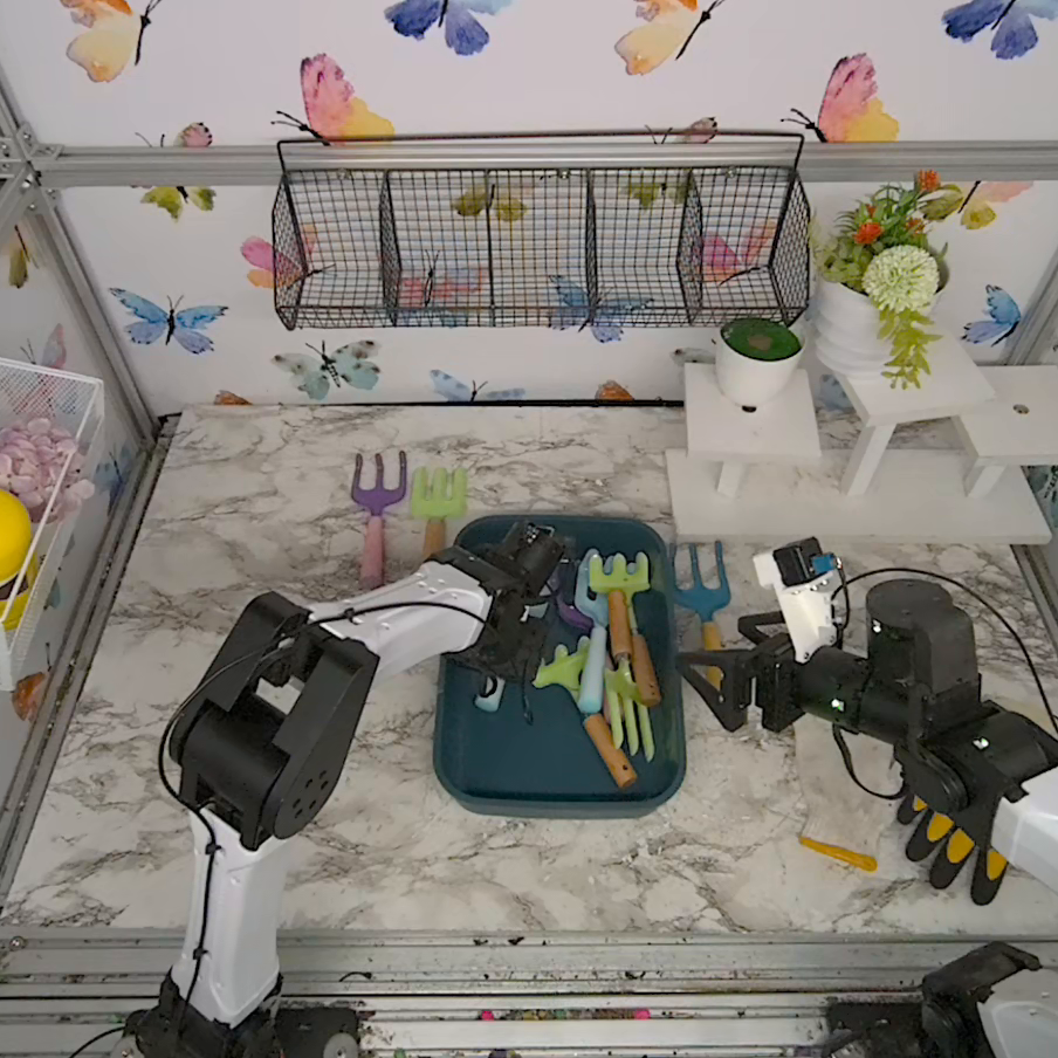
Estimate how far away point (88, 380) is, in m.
0.785
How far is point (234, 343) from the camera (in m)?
1.181
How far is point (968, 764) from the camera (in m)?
0.571
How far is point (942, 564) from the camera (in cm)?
108.8
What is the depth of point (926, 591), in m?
0.632
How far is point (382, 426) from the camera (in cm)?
123.8
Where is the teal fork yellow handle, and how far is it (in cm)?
(712, 599), 105.5 cm
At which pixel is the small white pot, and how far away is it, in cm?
(755, 361), 95.7 cm
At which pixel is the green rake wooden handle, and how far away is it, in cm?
(613, 576), 104.6 cm
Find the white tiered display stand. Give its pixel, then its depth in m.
(939, 457), 1.195 m
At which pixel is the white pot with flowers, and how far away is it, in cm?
(880, 292), 83.2 cm
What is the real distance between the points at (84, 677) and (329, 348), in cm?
51.3
